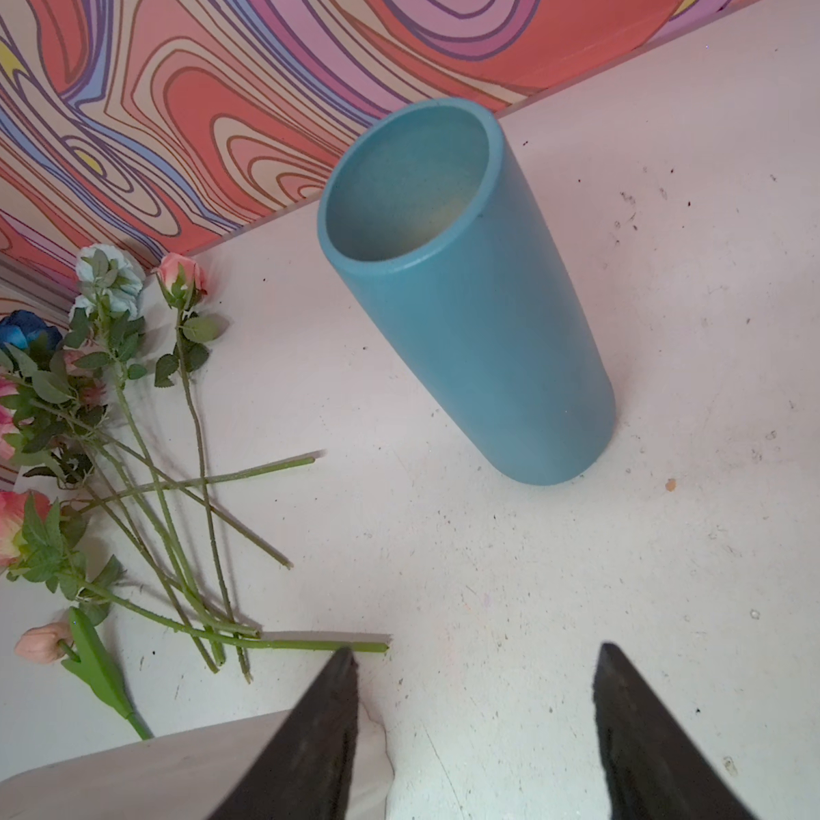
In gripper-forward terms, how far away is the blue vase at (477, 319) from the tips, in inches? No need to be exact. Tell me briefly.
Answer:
Approx. 4 in.
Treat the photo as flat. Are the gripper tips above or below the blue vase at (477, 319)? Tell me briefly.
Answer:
In the photo, the gripper tips are below the blue vase at (477, 319).
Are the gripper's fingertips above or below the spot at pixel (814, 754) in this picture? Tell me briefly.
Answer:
In the picture, the gripper's fingertips are above the spot at pixel (814, 754).
